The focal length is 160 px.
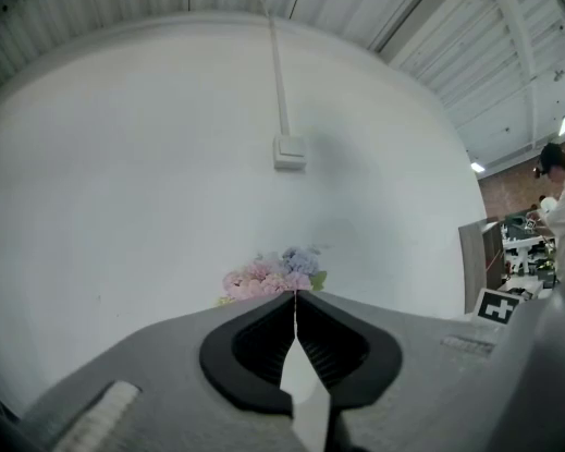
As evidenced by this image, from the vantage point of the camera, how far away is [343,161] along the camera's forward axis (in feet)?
1.615

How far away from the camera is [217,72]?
42.9 cm

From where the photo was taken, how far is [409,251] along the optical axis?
0.514 m

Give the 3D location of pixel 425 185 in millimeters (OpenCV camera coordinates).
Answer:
(690, -186, 611)

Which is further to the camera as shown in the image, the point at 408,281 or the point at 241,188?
the point at 408,281

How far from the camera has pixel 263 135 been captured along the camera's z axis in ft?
1.425

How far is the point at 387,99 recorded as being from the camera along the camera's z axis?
665 mm

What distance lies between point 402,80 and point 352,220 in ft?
4.738

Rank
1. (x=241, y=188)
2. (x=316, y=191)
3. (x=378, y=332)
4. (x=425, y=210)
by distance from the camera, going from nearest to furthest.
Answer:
(x=378, y=332), (x=241, y=188), (x=316, y=191), (x=425, y=210)

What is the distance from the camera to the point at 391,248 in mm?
489

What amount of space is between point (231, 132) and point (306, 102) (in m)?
0.306

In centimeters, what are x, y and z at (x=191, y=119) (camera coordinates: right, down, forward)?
(-26.9, -29.7, 38.8)

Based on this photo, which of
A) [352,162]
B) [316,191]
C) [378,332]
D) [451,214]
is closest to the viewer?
[378,332]

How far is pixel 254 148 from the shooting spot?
0.421m

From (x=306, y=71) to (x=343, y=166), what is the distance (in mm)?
489

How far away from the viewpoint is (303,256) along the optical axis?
0.288 meters

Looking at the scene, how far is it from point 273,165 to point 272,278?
295mm

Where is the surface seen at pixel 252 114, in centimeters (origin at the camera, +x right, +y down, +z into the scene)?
(-10.0, -33.5, 43.6)

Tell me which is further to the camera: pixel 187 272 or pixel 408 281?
pixel 408 281

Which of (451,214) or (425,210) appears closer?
(425,210)

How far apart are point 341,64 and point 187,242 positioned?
1085 mm

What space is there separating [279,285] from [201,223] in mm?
232

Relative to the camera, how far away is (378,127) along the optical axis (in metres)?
0.582
